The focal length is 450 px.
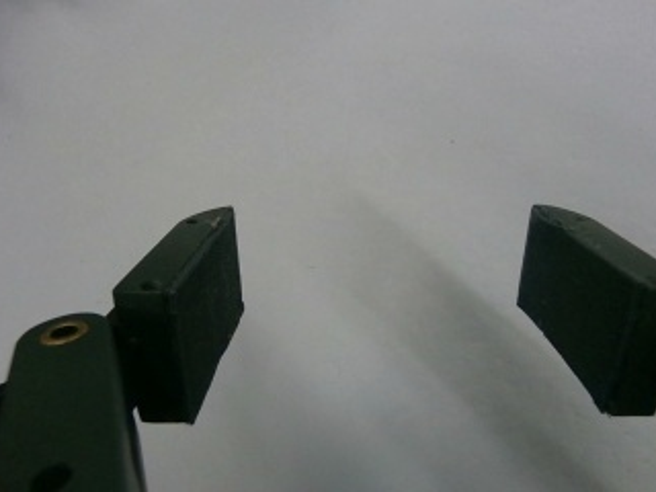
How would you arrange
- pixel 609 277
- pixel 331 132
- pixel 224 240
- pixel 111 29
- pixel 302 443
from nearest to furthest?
pixel 609 277 → pixel 224 240 → pixel 302 443 → pixel 331 132 → pixel 111 29

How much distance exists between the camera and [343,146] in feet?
0.558

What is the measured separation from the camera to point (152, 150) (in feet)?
0.638

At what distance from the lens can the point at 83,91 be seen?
22.3cm

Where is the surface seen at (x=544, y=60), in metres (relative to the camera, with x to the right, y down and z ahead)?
(0.081, -0.070, 0.163)

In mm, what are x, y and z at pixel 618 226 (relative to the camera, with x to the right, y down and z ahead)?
(89, -6, 132)

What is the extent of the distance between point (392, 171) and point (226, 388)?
9.3 centimetres

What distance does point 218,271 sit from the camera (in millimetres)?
90

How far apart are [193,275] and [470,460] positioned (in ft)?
0.293

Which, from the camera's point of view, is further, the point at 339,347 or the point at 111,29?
the point at 111,29

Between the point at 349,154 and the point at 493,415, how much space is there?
10.1 centimetres

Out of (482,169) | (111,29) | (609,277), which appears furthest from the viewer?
(111,29)

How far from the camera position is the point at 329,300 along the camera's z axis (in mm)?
146

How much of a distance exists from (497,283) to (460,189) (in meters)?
0.036

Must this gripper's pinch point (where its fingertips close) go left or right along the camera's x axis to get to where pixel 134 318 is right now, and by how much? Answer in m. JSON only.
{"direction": "left", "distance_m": 0.044}

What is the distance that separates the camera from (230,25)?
0.704ft

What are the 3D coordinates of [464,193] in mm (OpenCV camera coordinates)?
(46, -18, 149)

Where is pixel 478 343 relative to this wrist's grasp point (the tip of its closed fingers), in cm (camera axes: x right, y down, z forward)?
(3.0, 2.2, 1.7)

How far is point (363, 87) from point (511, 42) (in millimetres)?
60

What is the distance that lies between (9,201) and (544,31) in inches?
9.35

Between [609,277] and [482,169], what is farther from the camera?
[482,169]

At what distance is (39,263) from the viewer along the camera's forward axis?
185 mm

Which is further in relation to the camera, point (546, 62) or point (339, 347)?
point (546, 62)

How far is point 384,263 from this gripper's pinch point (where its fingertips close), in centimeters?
3.5

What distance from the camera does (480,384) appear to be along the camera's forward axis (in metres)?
0.124

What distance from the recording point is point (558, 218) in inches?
3.51

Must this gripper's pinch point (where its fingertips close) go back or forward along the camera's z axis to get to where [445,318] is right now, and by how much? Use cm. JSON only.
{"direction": "forward", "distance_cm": 2.2}
